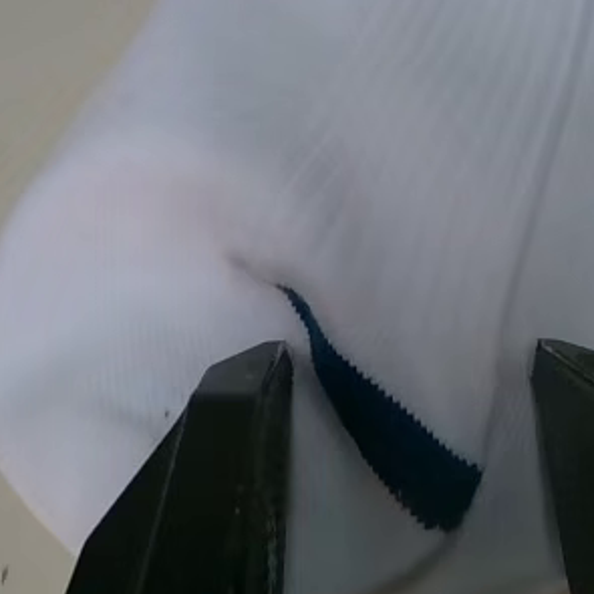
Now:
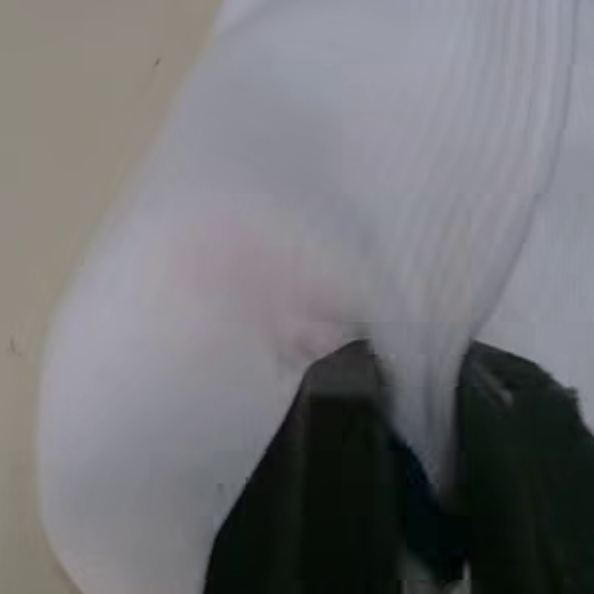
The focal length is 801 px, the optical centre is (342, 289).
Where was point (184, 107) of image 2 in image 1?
[204, 83]
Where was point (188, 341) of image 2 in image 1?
[218, 345]
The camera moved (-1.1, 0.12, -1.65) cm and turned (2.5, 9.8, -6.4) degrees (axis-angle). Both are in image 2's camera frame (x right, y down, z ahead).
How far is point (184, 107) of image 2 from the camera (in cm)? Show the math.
Match in image 1: (204, 83)
Lens distortion: small
Without the rotation = (204, 83) rotated by (-2.5, -9.8, 6.4) degrees = (83, 90)
Disparity in x = 83 - 184 = -101 px
Pixels from centre = 83 - 342 = -259 px
Depth = (focal length · move right - pixels from centre · move ahead) / disparity = (801 · (-1.1) - (-259) · (-1.65)) / (-101) = (-881.1 - 427.35) / (-101) = -1308.45 / (-101) = 13.0 cm
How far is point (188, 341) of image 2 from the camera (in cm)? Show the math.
Match in image 1: (218, 345)
Lens distortion: small
Without the rotation = (218, 345) rotated by (-2.5, -9.8, 6.4) degrees = (64, 361)
Disparity in x = 64 - 188 = -124 px
Pixels from centre = 64 - 342 = -278 px
Depth = (focal length · move right - pixels from centre · move ahead) / disparity = (801 · (-1.1) - (-278) · (-1.65)) / (-124) = (-881.1 - 458.7) / (-124) = -1339.8 / (-124) = 10.8 cm
